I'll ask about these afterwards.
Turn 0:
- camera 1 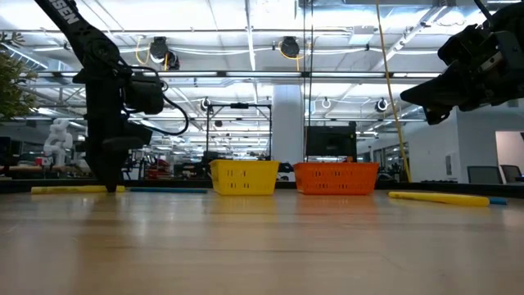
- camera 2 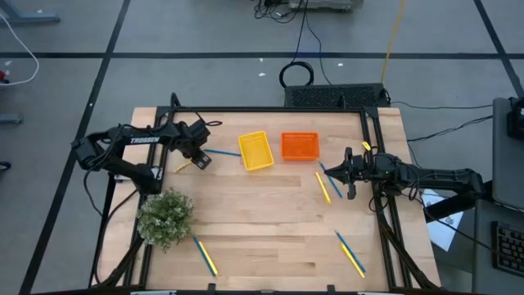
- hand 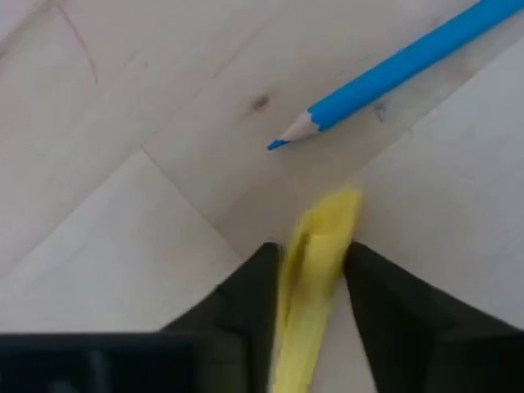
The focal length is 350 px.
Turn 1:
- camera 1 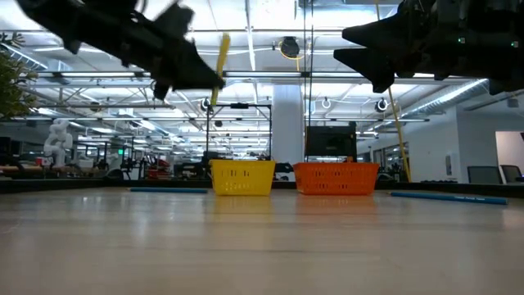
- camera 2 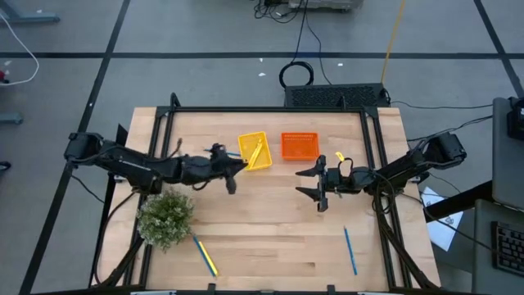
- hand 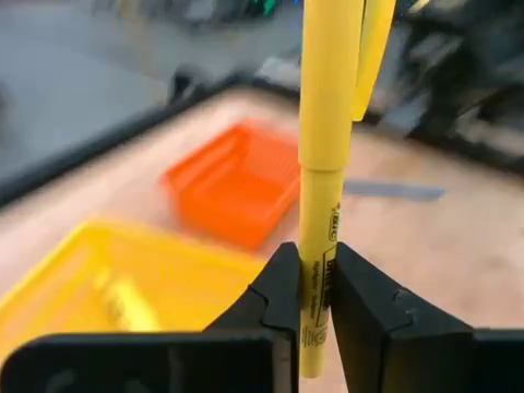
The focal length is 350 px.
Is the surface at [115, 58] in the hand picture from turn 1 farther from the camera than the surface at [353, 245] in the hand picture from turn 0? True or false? true
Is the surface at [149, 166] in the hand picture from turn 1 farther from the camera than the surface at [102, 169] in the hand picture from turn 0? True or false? true
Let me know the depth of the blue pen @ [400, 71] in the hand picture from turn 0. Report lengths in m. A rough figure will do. 0.08
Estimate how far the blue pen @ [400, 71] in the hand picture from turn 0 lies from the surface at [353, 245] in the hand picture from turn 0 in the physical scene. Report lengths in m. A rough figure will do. 0.05
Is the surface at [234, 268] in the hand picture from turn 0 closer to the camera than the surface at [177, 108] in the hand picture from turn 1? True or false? true
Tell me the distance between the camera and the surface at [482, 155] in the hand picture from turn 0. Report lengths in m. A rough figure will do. 0.09
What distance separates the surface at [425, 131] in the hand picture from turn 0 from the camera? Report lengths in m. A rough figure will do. 0.09
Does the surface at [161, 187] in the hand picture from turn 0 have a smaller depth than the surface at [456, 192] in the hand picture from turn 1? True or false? true
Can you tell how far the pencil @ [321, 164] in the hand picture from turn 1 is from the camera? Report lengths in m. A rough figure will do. 0.08
